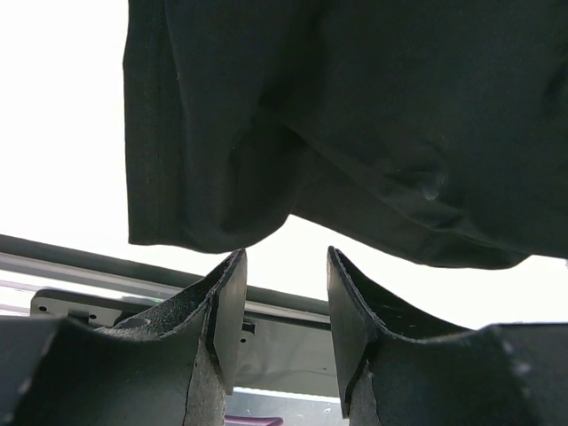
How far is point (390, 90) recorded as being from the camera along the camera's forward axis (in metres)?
0.234

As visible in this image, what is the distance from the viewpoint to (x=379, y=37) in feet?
0.708

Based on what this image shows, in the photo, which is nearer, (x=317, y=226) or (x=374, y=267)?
(x=317, y=226)

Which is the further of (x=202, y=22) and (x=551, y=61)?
(x=551, y=61)

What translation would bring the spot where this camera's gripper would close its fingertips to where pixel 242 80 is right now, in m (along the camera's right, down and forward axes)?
(-0.024, -0.094, 0.046)

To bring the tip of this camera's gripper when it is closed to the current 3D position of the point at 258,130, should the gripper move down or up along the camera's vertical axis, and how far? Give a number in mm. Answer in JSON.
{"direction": "up", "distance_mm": 73}

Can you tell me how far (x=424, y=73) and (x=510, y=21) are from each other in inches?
2.36

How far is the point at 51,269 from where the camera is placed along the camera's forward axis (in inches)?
11.32

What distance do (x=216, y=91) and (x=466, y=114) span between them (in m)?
0.177

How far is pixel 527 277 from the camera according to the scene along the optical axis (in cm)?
36.0

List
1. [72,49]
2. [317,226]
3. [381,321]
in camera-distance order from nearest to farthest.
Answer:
[381,321] → [72,49] → [317,226]

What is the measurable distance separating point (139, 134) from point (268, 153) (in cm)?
8.7

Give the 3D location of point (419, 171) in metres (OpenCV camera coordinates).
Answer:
(0.101, -0.033, 0.267)

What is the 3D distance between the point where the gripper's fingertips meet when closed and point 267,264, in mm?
164

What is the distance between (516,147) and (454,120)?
6.1 centimetres

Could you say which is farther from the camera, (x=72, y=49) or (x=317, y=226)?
(x=317, y=226)

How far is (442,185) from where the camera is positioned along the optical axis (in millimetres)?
275

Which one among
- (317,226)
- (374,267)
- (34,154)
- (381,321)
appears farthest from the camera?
(374,267)

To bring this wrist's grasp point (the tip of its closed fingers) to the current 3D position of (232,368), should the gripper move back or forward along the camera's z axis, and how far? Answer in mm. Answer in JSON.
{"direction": "back", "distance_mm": 34}

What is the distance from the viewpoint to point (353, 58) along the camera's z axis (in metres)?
0.221

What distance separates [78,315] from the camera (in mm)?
305

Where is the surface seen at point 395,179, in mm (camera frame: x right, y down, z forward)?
(82, -26, 267)

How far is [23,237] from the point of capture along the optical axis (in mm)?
268

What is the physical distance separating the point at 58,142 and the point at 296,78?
0.165 metres

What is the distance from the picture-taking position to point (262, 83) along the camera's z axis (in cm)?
20.4

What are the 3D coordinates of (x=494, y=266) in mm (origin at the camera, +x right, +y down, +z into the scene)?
(187, 48, 313)

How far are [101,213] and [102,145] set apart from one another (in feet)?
0.185
